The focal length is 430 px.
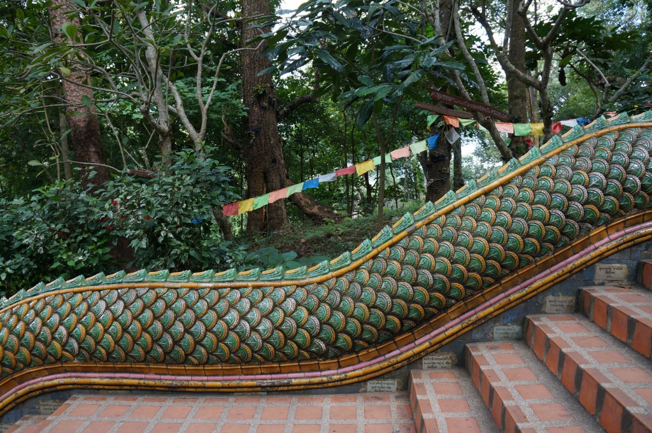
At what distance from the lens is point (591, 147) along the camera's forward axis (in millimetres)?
2502

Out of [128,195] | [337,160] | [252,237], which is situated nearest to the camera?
[128,195]

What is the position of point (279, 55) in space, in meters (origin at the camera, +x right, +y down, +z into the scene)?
(-0.33, -1.15, 3.06)

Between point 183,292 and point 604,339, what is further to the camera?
point 183,292

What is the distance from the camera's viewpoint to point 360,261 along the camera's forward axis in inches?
98.4

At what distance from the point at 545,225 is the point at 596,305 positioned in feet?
1.56

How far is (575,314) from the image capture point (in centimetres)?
238

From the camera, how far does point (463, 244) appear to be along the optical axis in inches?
94.0

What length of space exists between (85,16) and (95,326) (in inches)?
139

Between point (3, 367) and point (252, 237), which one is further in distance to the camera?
point (252, 237)

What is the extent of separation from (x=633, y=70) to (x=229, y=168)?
4.52m

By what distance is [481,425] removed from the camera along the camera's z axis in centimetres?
191

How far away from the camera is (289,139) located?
9.94m

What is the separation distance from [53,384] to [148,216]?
131cm

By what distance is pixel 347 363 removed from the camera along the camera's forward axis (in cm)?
245

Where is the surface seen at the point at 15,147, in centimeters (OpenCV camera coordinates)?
(-536, -119, 746)

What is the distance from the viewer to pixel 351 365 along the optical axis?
245 centimetres

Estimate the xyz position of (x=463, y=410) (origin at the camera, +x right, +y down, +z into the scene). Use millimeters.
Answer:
(651, 916, 2039)

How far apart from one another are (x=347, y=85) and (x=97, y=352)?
2.81 meters

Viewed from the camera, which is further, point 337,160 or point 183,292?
point 337,160

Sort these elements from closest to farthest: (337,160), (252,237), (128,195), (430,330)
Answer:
(430,330) → (128,195) → (252,237) → (337,160)

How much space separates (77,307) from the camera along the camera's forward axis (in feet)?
8.29

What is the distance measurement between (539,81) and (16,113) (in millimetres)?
4681
